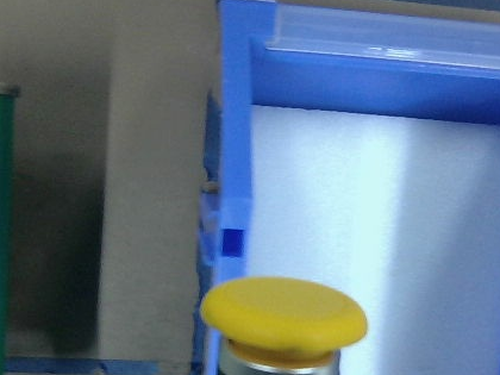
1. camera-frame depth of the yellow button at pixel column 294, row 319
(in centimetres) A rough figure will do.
13
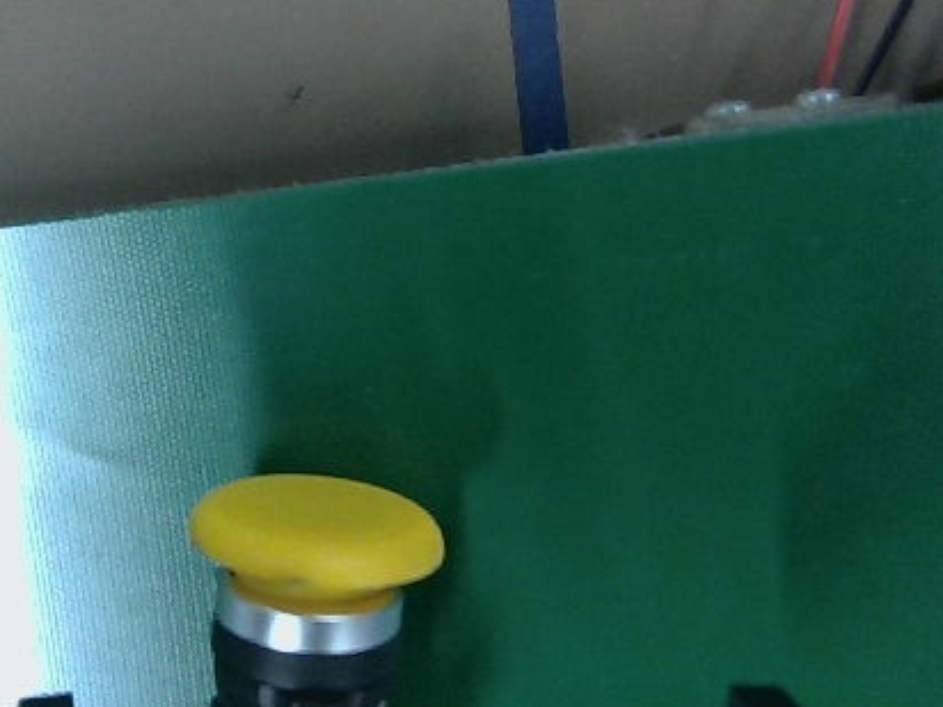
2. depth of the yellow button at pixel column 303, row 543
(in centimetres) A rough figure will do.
16
